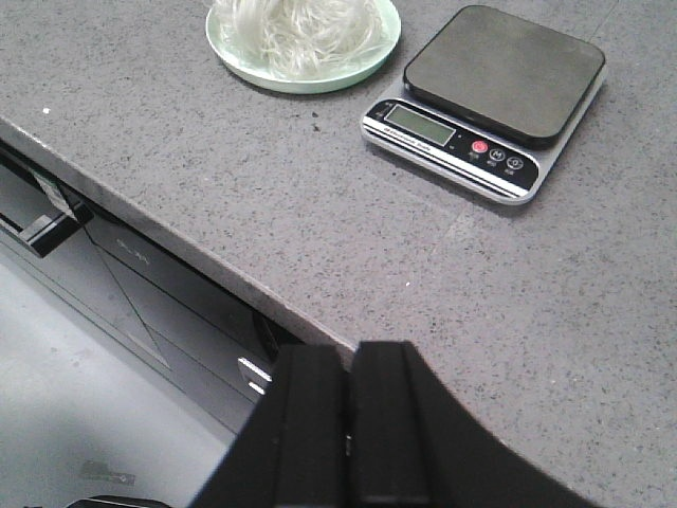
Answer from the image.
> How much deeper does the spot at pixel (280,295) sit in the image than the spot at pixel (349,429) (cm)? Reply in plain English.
It's 26 centimeters deeper.
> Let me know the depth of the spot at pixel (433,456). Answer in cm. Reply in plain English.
It's 8 centimeters away.
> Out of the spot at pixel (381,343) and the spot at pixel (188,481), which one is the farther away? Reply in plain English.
Looks like the spot at pixel (188,481).
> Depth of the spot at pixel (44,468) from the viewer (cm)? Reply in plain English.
Close to 101 centimeters.
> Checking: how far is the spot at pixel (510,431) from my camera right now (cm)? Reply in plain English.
Roughly 30 centimeters.
